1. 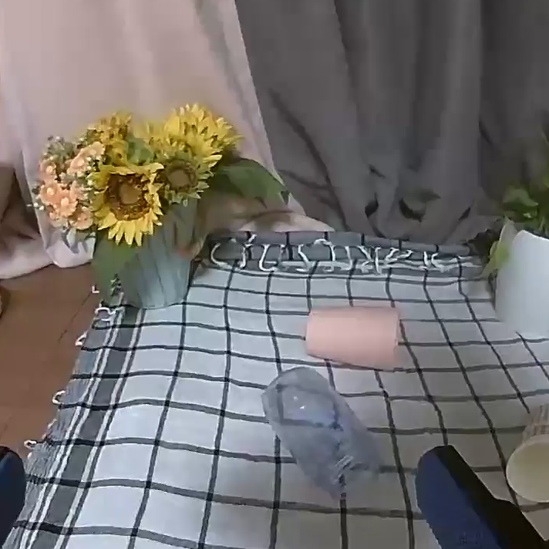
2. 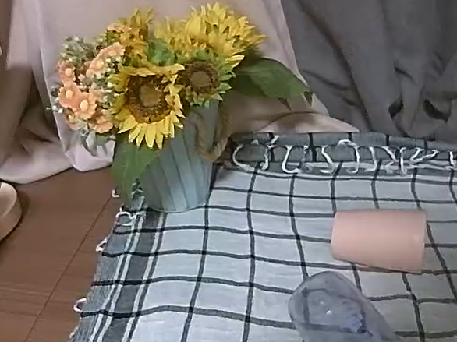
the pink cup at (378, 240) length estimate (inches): 4.3
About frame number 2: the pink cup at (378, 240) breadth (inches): 2.6
